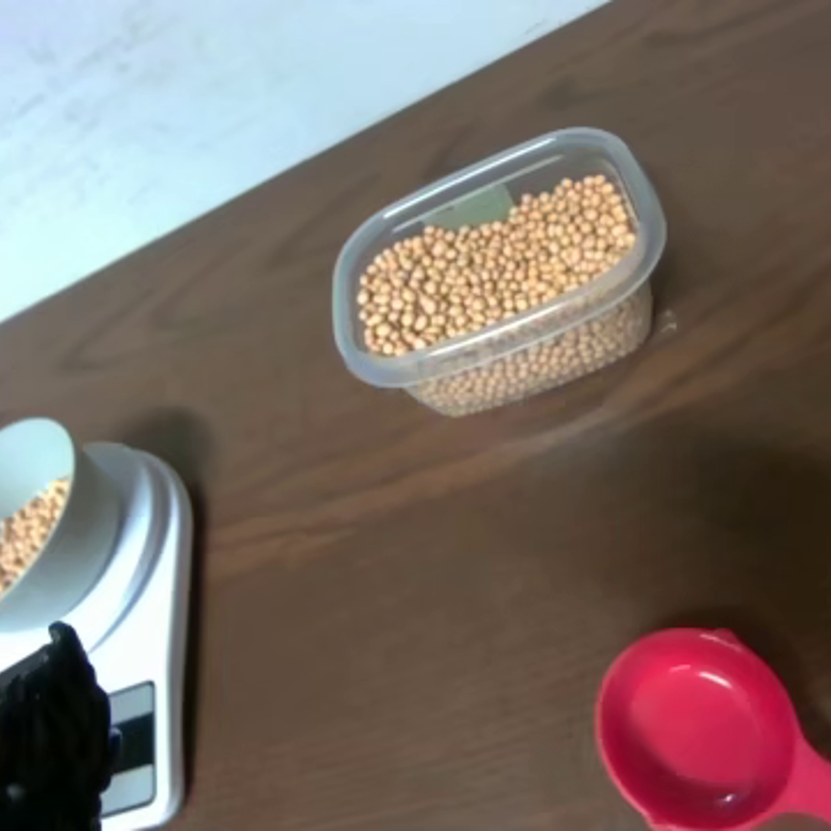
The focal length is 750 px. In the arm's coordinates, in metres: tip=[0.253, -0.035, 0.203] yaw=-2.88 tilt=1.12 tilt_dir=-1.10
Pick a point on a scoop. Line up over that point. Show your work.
Scoop: at (714, 762)
Where the gripper would land: below the picture
Error right in the picture ≈ 0.014 m
Error up in the picture ≈ 0.028 m
Picture right, in the arm's axes = (cos(yaw), sin(yaw)) = (cos(-2.88), sin(-2.88)) = (-0.966, -0.259)
Picture up, in the arm's axes = (-sin(yaw), cos(yaw)) = (0.259, -0.966)
Move = error right × picture right + error up × picture up = 0.014 × (-0.966, -0.259) + 0.028 × (0.259, -0.966) = (-0.006, -0.031) m
Goal = tip + move = (0.253, -0.035) + (-0.006, -0.031) = (0.247, -0.066) m
Length of the move = √((-0.006)² + (-0.031)²) = 0.032 m
Lined up before moving (within 0.02 m)? 0.032 ≥ 0.02, so no
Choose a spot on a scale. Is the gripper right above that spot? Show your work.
Scale: at (128, 619)
Where the gripper would land: below the picture
Error right in the picture ≈ -0.266 m
Error up in the picture ≈ 0.121 m
Picture right, in the arm's axes = (cos(yaw), sin(yaw)) = (cos(-2.88), sin(-2.88)) = (-0.966, -0.259)
Picture up, in the arm's axes = (-sin(yaw), cos(yaw)) = (0.259, -0.966)
Move = error right × picture right + error up × picture up = -0.266 × (-0.966, -0.259) + 0.121 × (0.259, -0.966) = (0.288, -0.048) m
Goal = tip + move = (0.253, -0.035) + (0.288, -0.048) = (0.541, -0.083) m
Length of the move = √(0.288² + (-0.048)²) = 0.292 m
Lined up (within 0.02 m)? 0.292 ≥ 0.02, so no
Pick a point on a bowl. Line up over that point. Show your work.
Bowl: at (31, 453)
Where the gripper would land: below the picture
Error right in the picture ≈ -0.325 m
Error up in the picture ≈ 0.212 m
Picture right, in the arm's axes = (cos(yaw), sin(yaw)) = (cos(-2.88), sin(-2.88)) = (-0.966, -0.259)
Picture up, in the arm's axes = (-sin(yaw), cos(yaw)) = (0.259, -0.966)
Move = error right × picture right + error up × picture up = -0.325 × (-0.966, -0.259) + 0.212 × (0.259, -0.966) = (0.369, -0.121) m
Goal = tip + move = (0.253, -0.035) + (0.369, -0.121) = (0.622, -0.156) m
Length of the move = √(0.369² + (-0.121)²) = 0.388 m
Lined up before moving (within 0.02 m)? 0.388 ≥ 0.02, so no
